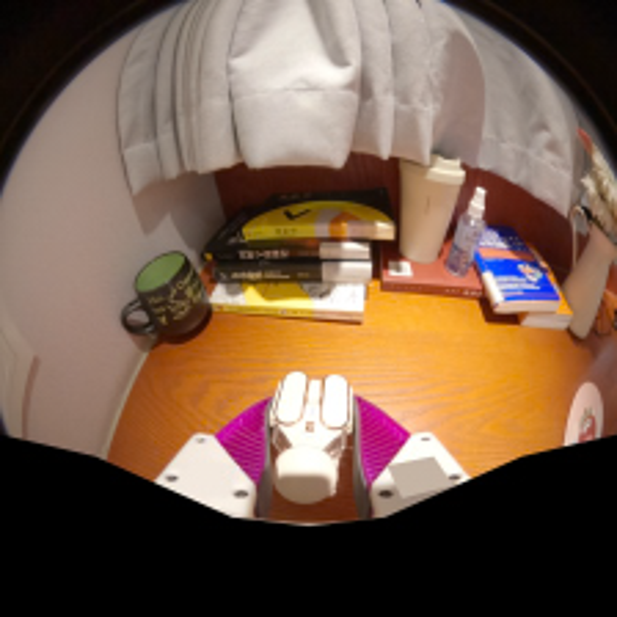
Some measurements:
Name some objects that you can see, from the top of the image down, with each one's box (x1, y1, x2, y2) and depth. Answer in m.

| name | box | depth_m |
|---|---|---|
| beige tumbler | [399, 154, 466, 264] | 0.249 |
| clear spray bottle | [446, 187, 485, 275] | 0.250 |
| book | [204, 187, 397, 256] | 0.318 |
| book | [380, 240, 485, 297] | 0.319 |
| book | [201, 240, 372, 262] | 0.303 |
| black mug | [121, 251, 212, 339] | 0.242 |
| book | [212, 259, 372, 284] | 0.301 |
| book | [209, 281, 366, 322] | 0.298 |

